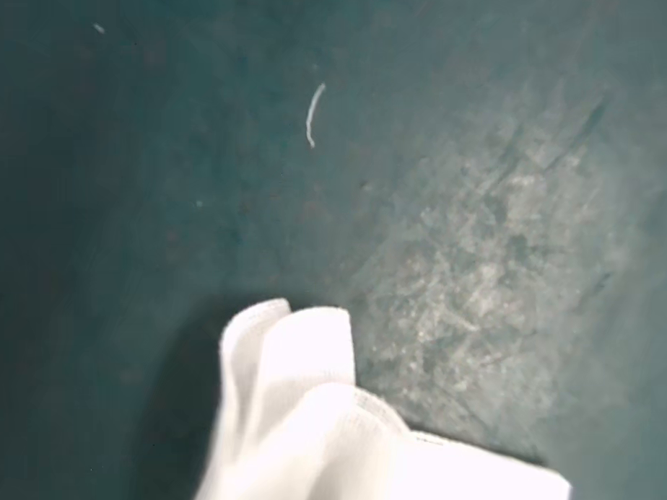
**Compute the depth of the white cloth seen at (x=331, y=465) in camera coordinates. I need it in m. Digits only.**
0.095

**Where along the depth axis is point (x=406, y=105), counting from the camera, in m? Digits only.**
0.098

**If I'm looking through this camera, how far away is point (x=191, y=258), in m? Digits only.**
0.094

